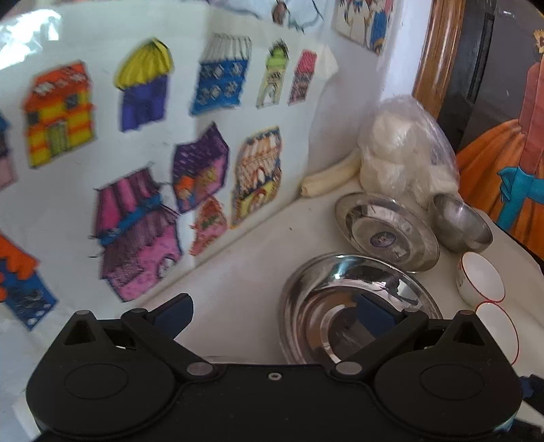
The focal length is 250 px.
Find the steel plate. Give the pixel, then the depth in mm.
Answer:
(343,306), 221 mm

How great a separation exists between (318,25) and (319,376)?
31.9cm

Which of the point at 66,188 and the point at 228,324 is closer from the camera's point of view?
the point at 66,188

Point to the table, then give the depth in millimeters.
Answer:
[238, 272], 252 millimeters

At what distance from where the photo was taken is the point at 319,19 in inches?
8.19

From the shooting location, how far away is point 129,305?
206 mm

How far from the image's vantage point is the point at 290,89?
0.24 meters

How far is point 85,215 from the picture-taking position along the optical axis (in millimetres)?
141

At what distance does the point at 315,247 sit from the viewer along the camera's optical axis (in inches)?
11.72

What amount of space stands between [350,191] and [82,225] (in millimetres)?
373

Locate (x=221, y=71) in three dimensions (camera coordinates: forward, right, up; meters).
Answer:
(0.169, -0.042, 0.129)

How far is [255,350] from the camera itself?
19.6cm

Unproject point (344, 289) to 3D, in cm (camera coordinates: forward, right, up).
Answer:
(22.5, 6.5, -5.1)

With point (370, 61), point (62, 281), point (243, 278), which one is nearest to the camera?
point (62, 281)

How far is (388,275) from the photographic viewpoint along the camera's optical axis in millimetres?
222

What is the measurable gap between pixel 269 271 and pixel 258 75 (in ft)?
0.64

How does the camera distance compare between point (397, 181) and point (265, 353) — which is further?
point (397, 181)

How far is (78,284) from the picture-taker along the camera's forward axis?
15.7 cm

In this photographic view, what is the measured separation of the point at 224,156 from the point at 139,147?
0.290ft
